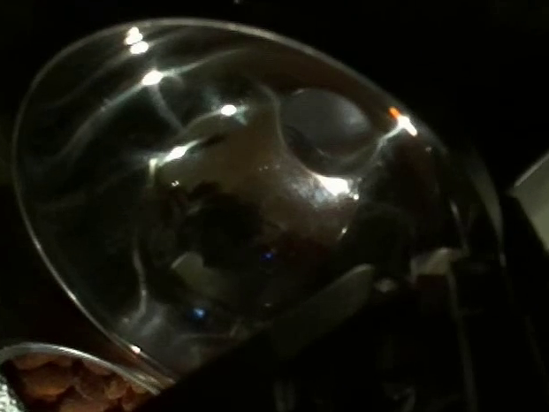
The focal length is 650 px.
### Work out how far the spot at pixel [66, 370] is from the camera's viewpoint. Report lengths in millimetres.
224 millimetres

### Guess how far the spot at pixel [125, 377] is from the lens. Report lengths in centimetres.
21.7 centimetres

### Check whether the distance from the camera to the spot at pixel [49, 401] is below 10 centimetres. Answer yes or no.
no

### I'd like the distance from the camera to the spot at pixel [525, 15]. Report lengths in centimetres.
15.9 centimetres

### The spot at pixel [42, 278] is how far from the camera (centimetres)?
28.6 centimetres

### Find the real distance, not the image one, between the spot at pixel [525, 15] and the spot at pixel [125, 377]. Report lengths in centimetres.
16.2 centimetres

